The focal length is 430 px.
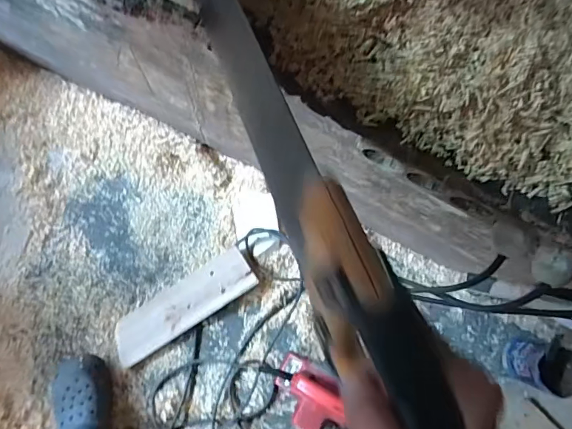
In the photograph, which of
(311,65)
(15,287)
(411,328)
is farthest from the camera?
(15,287)

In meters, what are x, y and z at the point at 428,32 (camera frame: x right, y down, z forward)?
(0.101, -0.129, 0.307)

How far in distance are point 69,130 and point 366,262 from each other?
0.969 m

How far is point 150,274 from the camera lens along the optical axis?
990mm

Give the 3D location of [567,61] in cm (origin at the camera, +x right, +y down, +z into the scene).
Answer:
(20.1, -10.9, 31.1)

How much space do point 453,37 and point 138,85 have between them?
2.050ft

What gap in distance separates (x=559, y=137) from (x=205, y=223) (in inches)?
32.00

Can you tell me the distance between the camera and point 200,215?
102.3 centimetres

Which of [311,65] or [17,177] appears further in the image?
[17,177]

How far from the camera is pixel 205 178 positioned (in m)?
1.015

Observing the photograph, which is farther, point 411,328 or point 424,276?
point 424,276

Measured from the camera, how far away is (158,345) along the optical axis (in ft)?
3.162

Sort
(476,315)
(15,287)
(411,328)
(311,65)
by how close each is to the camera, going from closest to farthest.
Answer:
(411,328), (311,65), (15,287), (476,315)

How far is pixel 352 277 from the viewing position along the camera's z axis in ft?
0.671

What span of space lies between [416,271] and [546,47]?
0.807m

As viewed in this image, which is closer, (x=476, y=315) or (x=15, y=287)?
(x=15, y=287)

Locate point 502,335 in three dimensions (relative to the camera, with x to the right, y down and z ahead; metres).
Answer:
(0.532, 0.297, 1.065)

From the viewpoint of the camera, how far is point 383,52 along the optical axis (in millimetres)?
309

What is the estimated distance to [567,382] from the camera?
0.995 m

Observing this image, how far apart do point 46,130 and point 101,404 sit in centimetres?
61.1

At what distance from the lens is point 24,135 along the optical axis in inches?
38.53

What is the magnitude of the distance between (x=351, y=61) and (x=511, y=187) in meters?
0.144

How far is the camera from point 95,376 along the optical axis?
2.973 ft
